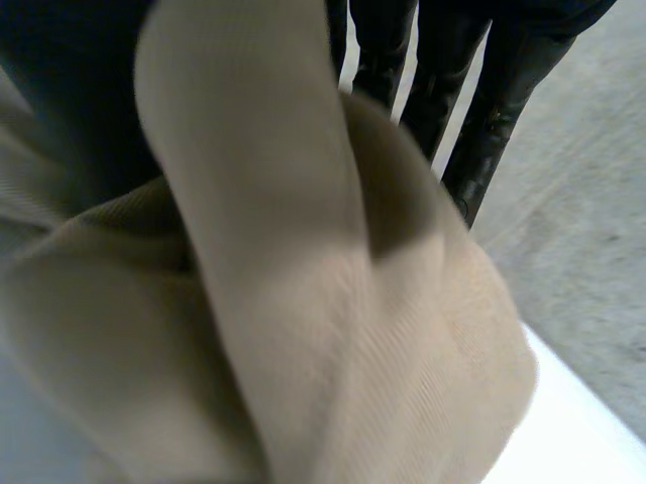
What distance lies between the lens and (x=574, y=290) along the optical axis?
1.668 feet

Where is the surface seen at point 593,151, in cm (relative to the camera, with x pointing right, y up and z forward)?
(35.4, 11.3, 51.0)

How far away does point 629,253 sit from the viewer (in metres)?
0.480

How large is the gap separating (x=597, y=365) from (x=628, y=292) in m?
0.097

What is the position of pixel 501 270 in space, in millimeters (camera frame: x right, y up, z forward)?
(257, -45, 560)

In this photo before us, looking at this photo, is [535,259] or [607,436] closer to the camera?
[607,436]

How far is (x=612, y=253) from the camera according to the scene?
19.27 inches

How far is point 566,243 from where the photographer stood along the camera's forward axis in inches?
20.38

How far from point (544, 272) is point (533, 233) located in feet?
0.180

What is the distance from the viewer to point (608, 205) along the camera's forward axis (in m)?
0.496

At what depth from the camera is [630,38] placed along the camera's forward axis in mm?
497

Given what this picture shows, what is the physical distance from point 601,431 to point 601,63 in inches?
17.55

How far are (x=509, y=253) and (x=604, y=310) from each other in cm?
12.9

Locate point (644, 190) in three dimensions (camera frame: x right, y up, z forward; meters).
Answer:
(0.393, 0.059, 0.477)

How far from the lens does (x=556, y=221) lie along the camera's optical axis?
526mm

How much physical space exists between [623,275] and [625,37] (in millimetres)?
301

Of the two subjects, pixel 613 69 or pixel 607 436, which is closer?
pixel 607 436

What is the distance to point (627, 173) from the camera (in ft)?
1.599

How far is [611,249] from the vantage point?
19.31 inches

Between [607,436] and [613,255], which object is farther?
[613,255]

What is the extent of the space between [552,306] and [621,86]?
292 mm
